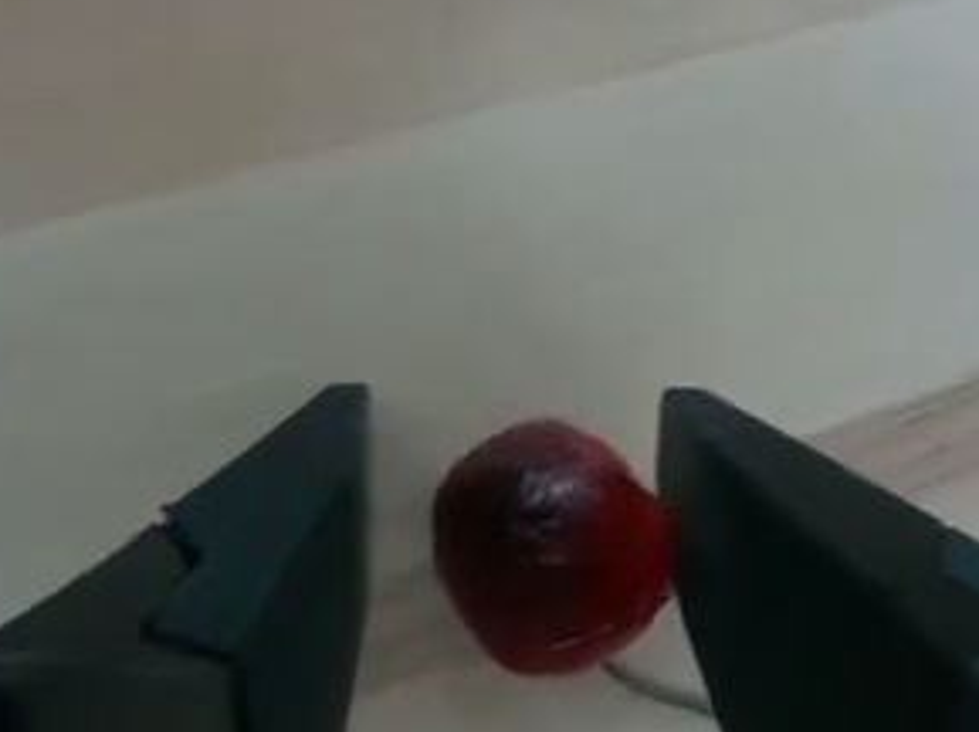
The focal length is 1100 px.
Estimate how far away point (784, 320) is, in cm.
12.1
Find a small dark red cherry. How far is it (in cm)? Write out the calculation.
Location: (550, 543)
Edge pixels: (465, 458), (632, 640)
Apparent size = sqrt((632 - 465)^2 + (640 - 458)^2) = 247 px
True size ≈ 2.2 cm
Distance = focal length * true size / apparent size = 1100 * 2.2 / 247 = 9.8 cm
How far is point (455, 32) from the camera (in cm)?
10.9
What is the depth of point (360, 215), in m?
0.109
